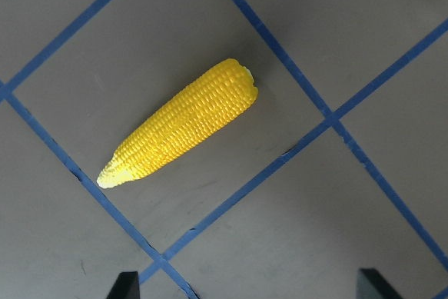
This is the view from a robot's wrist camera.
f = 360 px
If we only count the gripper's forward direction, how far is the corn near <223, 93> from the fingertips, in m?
0.171

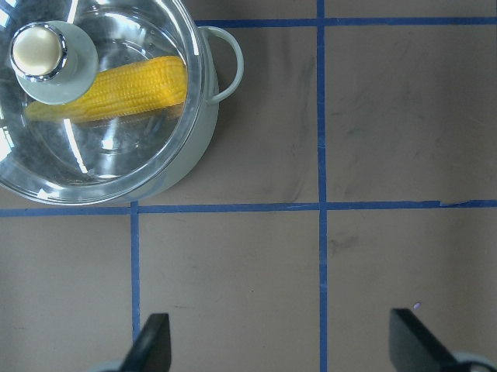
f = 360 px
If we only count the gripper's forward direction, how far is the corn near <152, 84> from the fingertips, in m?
0.223

